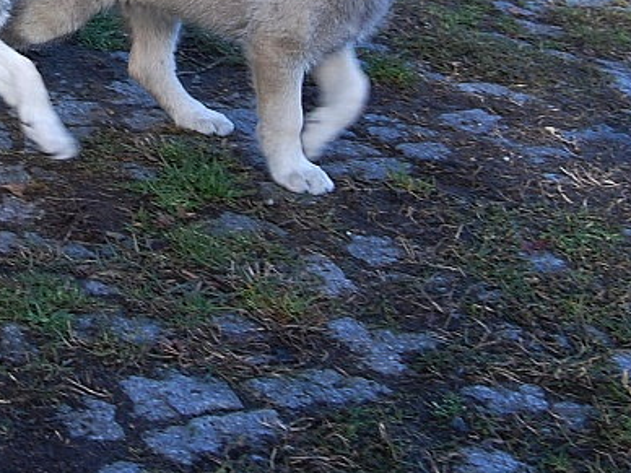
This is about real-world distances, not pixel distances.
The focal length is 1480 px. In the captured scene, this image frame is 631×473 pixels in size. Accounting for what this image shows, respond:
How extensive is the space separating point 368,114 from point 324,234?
3.63 ft

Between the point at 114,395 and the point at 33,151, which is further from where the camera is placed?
the point at 33,151

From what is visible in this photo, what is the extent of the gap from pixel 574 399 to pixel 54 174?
6.09 feet

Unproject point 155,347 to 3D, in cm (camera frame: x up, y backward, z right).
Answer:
(-29, -393, -43)

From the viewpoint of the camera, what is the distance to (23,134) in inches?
201

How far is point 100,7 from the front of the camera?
5294 millimetres

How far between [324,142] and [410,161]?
33cm

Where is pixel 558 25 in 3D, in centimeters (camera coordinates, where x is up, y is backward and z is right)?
(98, -687, 112)

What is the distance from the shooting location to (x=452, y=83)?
605 centimetres

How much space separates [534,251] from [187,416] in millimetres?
1560

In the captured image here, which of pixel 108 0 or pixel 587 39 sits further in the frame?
pixel 587 39

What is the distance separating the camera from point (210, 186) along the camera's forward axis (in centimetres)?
488

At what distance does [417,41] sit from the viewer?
640 cm

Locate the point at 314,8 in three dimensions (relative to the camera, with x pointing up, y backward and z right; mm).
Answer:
(795, -5138, -3)

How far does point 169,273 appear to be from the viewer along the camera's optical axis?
4.31 m

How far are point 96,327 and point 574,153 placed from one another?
232 centimetres

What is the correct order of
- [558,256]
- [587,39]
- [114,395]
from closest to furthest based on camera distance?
[114,395] < [558,256] < [587,39]

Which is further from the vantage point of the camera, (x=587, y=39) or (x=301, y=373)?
(x=587, y=39)

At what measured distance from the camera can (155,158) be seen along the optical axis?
505 cm

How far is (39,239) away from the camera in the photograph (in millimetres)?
4398

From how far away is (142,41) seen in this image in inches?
213

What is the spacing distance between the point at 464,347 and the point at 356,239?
2.25ft

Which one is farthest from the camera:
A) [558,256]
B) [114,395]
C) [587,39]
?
[587,39]
